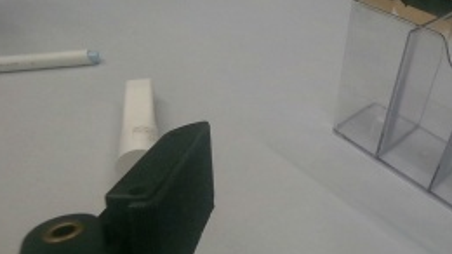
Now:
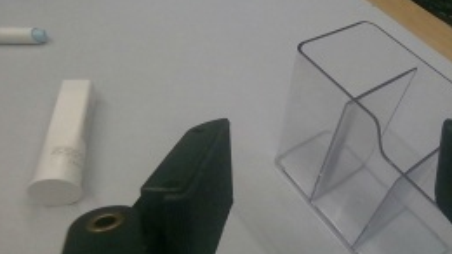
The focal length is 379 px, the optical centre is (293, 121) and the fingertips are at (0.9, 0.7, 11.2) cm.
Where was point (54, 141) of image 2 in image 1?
[132, 124]
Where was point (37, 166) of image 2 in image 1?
[120, 145]
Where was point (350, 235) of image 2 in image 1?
[423, 181]
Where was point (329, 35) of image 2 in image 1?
out of view
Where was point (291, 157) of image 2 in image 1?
[347, 126]
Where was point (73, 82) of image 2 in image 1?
[136, 81]
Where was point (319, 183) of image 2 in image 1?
[382, 141]
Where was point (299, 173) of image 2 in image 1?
[360, 136]
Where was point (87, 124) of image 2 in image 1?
[155, 111]
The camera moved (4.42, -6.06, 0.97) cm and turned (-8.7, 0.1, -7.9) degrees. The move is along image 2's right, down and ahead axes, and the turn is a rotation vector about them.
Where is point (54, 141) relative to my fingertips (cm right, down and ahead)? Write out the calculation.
Match in image 1: (132, 124)
Lens distortion: small
With the camera's turn undone = (132, 124) rotated by (8.7, -0.1, 7.9) degrees = (134, 44)
Parallax in y = 44 - 141 = -97 px
Pixels from centre = 44 - 121 = -77 px
Depth = (focal length · move down - pixels from centre · move ahead) / parallax = (379 · (-6.06) - (-77) · 0.97) / (-97) = (-2296.74 - (-74.69)) / (-97) = -2222.05 / (-97) = 22.9 cm
Right of the camera = (x - centre x) · depth / focal length = (54 - 293) · 22.9 / 379 = -14.4 cm
Down from the camera = (y - centre y) · depth / focal length = (141 - 121) · 22.9 / 379 = 1.2 cm
From the fingertips = (right, down, depth) - fingertips = (-14.4, 1.2, 22.9) - (0.9, 0.7, 11.2) = (-15.3, 0.5, 11.7) cm
If I closed now, would that point be between the fingertips? no
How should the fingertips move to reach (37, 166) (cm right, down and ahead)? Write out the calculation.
Match in image 1: (120, 145)
Lens distortion: small
With the camera's turn undone = (120, 145) rotated by (8.7, -0.1, 7.9) degrees = (120, 63)
Parallax in y = 63 - 166 = -103 px
Pixels from centre = 63 - 121 = -58 px
Depth = (focal length · move down - pixels from centre · move ahead) / parallax = (379 · (-6.06) - (-58) · 0.97) / (-103) = (-2296.74 - (-56.26)) / (-103) = -2240.48 / (-103) = 21.8 cm
Right of the camera = (x - centre x) · depth / focal length = (37 - 293) · 21.8 / 379 = -14.7 cm
Down from the camera = (y - centre y) · depth / focal length = (166 - 121) · 21.8 / 379 = 2.6 cm
From the fingertips = (right, down, depth) - fingertips = (-14.7, 2.6, 21.8) - (0.9, 0.7, 11.2) = (-15.6, 1.9, 10.6) cm
If I closed now, would that point be between the fingertips? no
